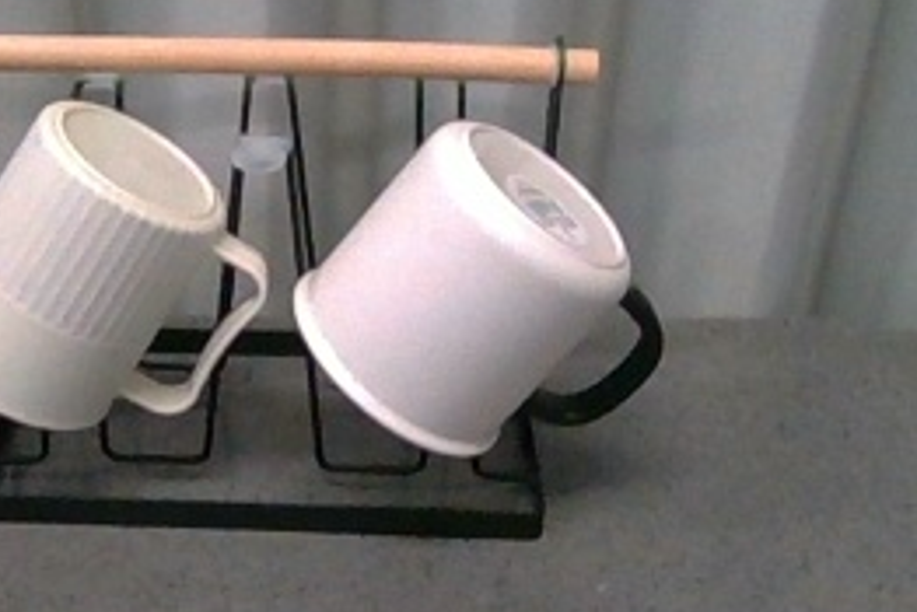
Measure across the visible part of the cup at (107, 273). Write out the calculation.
Actual span ~ 11.6 cm
Edges: (12, 416), (187, 155)
Apparent span = sqrt((187 - 12)**2 + (416 - 155)**2) = 314 px
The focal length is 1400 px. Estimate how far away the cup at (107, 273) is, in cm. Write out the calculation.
Distance = focal length * actual span / apparent span = 1400 * 11.6 / 314 = 51.7 cm
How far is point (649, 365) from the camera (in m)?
0.517
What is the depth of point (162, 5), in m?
0.637
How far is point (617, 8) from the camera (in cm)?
66.2
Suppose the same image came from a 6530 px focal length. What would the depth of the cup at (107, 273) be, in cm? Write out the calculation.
Distance = focal length * actual span / apparent span = 6530 * 11.6 / 314 = 241.2 cm
